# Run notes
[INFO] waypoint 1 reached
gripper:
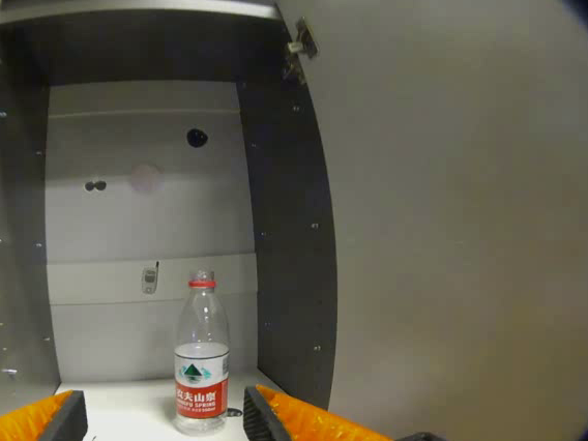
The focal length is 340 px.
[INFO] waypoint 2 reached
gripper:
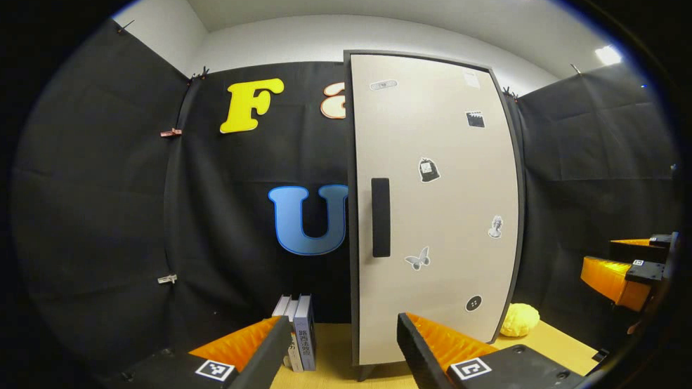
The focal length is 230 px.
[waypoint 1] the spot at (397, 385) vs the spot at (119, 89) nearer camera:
the spot at (397, 385)
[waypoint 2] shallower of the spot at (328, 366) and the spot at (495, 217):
the spot at (495, 217)
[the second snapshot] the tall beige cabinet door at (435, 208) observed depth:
0.409 meters
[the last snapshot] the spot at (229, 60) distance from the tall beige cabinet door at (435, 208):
1.281 meters
